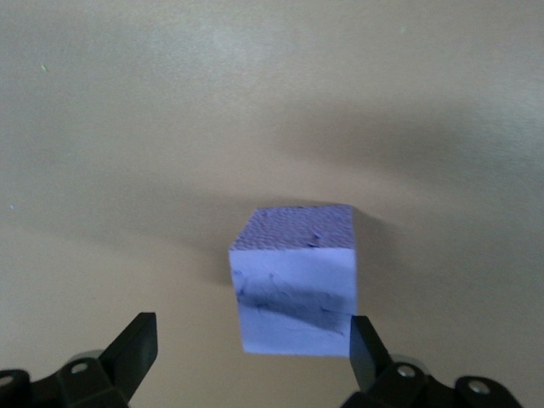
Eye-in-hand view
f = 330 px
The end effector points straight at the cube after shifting 1.9 cm to the right and 3.7 cm up.
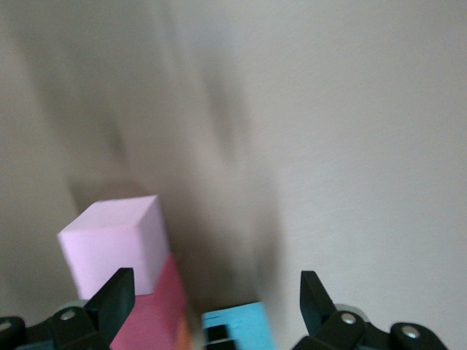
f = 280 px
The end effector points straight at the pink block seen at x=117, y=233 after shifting 7.9 cm to the left and 1.6 cm up.
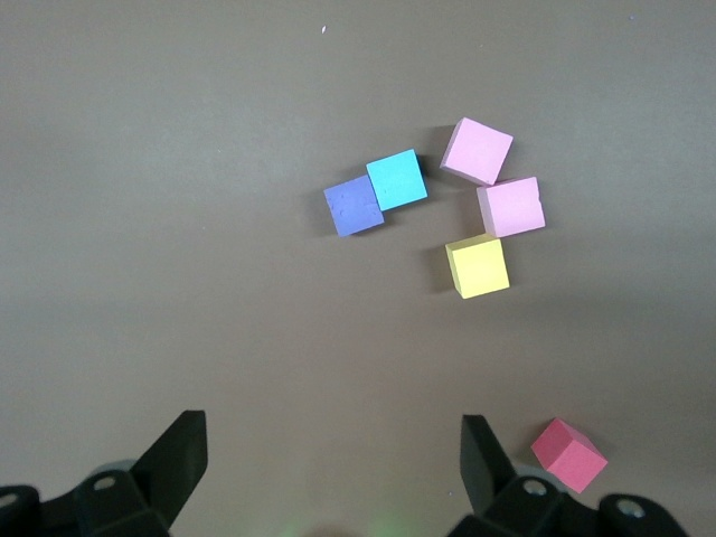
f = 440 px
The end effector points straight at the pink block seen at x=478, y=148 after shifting 14.8 cm to the right and 17.9 cm up.
